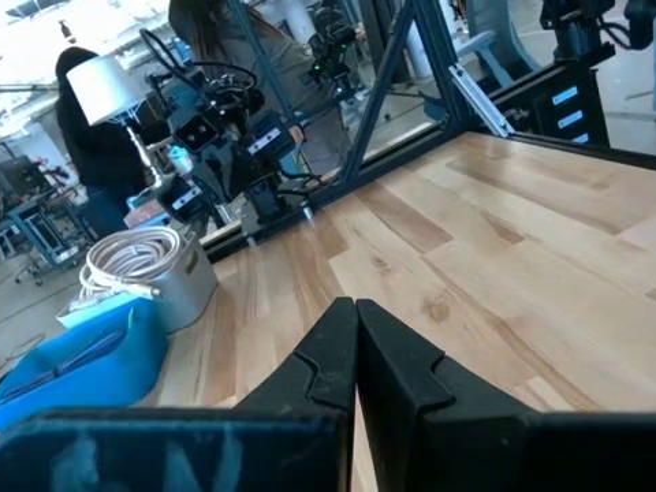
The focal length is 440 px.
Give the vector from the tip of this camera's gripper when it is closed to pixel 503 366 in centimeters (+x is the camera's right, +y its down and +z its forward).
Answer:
(11.5, 6.4, 19.9)

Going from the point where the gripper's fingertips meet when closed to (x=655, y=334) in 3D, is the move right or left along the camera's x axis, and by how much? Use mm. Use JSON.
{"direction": "right", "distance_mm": 199}

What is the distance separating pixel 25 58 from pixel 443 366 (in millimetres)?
4852

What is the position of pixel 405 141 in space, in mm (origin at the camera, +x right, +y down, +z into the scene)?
(136, -185, 788)

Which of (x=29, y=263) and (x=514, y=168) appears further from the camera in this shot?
(x=29, y=263)

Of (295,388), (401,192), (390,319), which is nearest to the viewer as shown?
(295,388)

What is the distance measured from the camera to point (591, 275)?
347 mm

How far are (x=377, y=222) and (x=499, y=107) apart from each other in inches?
12.76

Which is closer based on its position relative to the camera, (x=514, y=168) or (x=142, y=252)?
(x=514, y=168)

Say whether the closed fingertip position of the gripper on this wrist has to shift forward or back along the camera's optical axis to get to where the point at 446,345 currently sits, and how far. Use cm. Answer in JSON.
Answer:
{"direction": "forward", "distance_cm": 24.4}

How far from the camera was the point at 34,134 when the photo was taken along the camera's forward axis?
4025mm

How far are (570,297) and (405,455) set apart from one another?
1.054 ft

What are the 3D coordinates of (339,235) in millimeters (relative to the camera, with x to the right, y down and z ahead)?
(16, -15, 637)

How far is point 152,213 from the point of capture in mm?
1730

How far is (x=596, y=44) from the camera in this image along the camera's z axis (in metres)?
0.728

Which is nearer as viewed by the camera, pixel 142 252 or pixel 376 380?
pixel 376 380

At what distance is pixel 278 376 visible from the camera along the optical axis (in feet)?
0.223

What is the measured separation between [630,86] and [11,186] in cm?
485.0

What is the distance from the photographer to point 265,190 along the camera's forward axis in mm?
748

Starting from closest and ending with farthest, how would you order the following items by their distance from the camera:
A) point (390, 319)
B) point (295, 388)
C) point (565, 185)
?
point (295, 388) → point (390, 319) → point (565, 185)

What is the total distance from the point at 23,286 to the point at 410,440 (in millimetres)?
5283

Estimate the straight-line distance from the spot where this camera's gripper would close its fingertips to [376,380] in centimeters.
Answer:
2.8

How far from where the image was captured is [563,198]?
1.499 feet

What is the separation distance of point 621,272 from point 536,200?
0.521 ft

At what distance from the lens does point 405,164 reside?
0.774 m

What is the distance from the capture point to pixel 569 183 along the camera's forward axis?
480 millimetres

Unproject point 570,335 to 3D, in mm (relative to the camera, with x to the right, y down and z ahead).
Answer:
(168, 62, 308)
